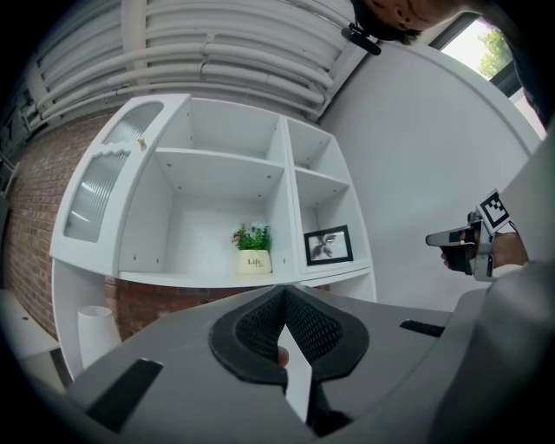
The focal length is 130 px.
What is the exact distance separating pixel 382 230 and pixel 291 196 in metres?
0.631

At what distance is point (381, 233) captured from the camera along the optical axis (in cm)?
63.9

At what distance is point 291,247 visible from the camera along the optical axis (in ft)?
1.019

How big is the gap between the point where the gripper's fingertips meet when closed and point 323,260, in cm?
32.9

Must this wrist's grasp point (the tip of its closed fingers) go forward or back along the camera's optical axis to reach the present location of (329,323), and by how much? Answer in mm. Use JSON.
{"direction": "back", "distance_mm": 52}

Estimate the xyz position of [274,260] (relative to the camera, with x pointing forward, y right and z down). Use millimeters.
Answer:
(415, -16, 128)

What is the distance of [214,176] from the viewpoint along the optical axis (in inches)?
15.22

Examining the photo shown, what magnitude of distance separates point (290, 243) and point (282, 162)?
258mm

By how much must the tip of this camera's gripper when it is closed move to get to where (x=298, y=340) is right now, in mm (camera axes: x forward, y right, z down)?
(-30, 7, 38)

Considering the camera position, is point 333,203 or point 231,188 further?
point 333,203

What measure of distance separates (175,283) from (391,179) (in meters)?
0.973

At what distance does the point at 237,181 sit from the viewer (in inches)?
16.69

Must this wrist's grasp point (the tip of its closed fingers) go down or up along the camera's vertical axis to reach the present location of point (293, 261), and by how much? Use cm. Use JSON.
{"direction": "down", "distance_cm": 4.2}

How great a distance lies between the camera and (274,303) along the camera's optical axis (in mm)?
89

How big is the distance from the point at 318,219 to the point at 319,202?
0.096 metres

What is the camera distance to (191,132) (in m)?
0.470

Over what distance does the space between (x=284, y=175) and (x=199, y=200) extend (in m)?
0.353

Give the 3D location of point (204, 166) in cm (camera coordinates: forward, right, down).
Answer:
(34.0, -22.2, -16.0)

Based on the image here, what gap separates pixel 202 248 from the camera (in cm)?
43.0

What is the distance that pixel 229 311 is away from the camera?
6.3 cm

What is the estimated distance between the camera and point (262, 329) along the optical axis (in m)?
0.073

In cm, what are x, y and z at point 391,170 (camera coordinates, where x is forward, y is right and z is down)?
(58.2, 63.3, -28.8)

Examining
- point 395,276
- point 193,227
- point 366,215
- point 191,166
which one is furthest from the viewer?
point 366,215

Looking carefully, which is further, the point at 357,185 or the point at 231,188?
the point at 357,185

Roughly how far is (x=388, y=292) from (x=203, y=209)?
39.42 inches

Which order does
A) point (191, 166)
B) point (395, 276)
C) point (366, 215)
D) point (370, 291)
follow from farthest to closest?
1. point (366, 215)
2. point (395, 276)
3. point (370, 291)
4. point (191, 166)

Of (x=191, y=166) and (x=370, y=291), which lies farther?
(x=370, y=291)
